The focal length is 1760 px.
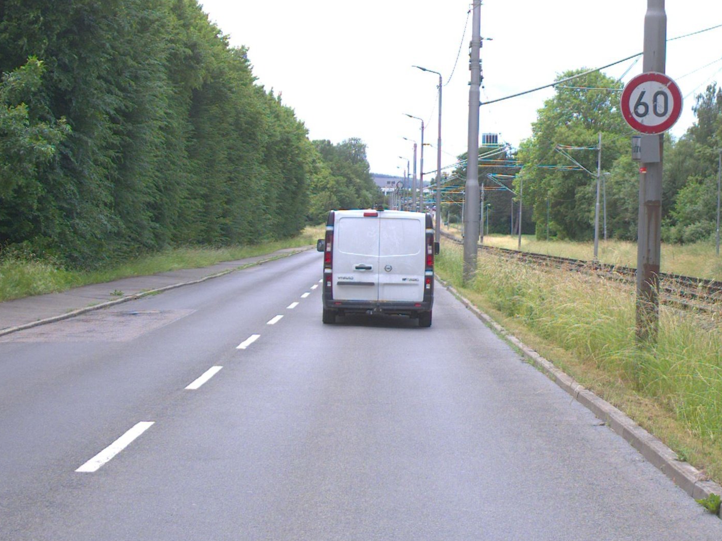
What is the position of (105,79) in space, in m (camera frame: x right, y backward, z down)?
(-6.92, -47.94, -5.13)

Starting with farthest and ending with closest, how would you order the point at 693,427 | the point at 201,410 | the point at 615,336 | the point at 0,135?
the point at 0,135
the point at 615,336
the point at 201,410
the point at 693,427

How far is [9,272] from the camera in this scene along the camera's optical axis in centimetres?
3606

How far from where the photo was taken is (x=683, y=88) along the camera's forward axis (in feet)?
54.4

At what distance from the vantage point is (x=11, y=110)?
1459 inches

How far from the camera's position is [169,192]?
69.1 metres

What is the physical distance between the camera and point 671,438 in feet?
42.1

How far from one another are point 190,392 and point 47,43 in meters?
29.1

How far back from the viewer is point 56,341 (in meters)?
24.5

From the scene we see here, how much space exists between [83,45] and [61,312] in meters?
16.2

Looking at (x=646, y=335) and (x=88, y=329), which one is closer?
(x=646, y=335)

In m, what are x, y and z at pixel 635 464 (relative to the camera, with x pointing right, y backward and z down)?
(1.88, -12.05, 1.32)

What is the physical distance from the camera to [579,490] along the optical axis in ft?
35.6

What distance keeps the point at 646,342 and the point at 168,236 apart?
53.5 meters

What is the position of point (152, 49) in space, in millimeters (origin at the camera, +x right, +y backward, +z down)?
(-6835, -58075, -7230)

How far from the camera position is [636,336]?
1600cm

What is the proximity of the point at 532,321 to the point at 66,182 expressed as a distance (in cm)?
1944

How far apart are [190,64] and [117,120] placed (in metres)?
19.4

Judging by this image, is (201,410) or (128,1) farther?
(128,1)

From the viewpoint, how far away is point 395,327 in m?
29.0

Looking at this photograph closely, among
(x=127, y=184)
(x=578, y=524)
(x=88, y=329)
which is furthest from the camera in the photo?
(x=127, y=184)

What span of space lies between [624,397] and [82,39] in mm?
33339

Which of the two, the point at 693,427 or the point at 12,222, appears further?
the point at 12,222
